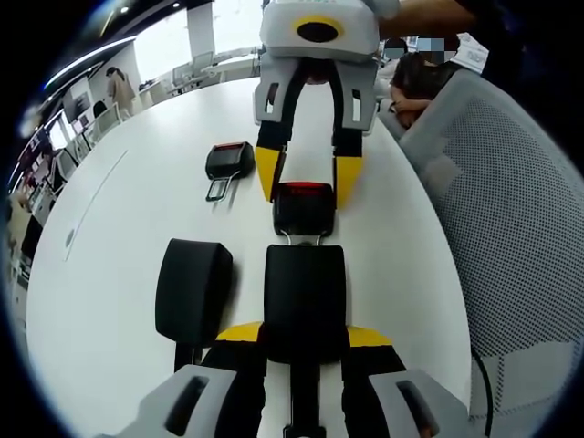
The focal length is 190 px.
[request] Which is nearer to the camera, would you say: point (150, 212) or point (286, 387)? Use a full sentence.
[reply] The nearer to the camera, of point (150, 212) and point (286, 387), is point (286, 387).
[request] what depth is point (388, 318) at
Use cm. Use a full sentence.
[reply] In camera coordinates, point (388, 318) has a depth of 12.9 centimeters.
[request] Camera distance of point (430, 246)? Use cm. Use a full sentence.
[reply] The distance from the camera to point (430, 246) is 16.1 centimeters.
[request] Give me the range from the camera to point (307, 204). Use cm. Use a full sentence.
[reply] The estimated depth of point (307, 204) from the camera is 15.5 centimeters.
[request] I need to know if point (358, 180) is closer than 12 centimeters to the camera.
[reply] No
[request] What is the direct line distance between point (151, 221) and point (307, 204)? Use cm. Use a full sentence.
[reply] In the real scene, point (151, 221) and point (307, 204) are separated by 18.2 centimeters, point to point.
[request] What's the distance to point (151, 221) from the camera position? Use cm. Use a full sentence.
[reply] Point (151, 221) sits 17.7 centimeters from the camera.
